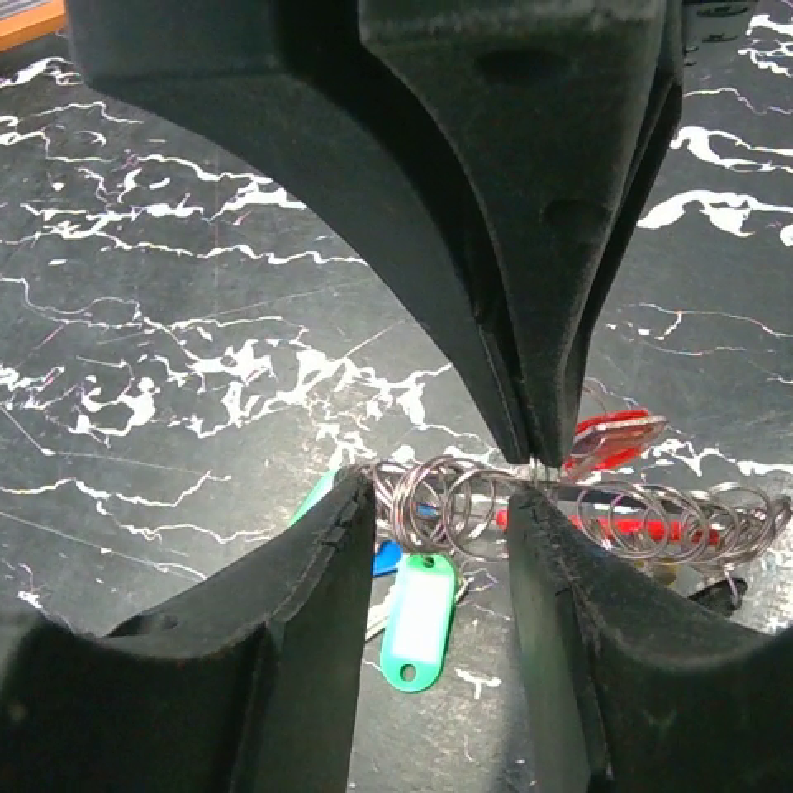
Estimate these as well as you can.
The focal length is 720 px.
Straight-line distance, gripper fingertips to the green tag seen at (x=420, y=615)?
12 cm
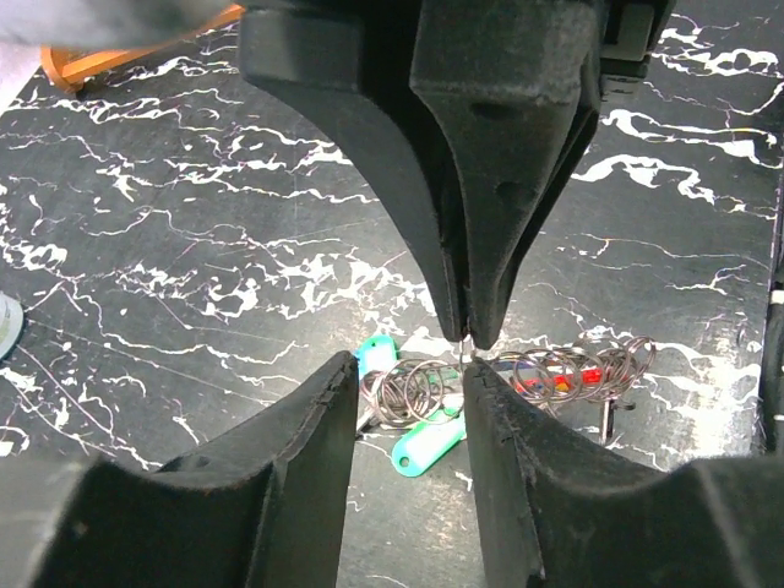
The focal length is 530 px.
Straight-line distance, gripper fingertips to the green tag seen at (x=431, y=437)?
16 cm
